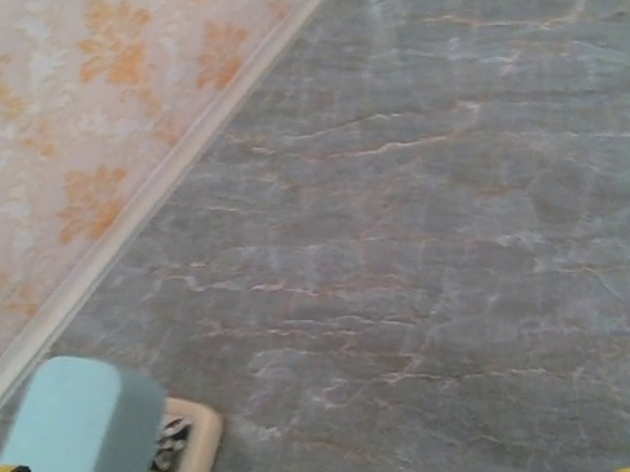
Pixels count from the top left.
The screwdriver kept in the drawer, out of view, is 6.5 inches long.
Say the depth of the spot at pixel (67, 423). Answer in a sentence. The spot at pixel (67, 423) is at a depth of 15.9 centimeters.
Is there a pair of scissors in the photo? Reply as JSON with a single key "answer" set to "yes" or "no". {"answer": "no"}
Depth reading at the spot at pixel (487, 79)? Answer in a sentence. Looking through the camera, the spot at pixel (487, 79) is about 29.2 centimeters away.
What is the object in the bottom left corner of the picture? It is a pale blue, block-like object with rounded edges.
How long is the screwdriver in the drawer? 6.5 inches
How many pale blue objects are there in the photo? Just one.
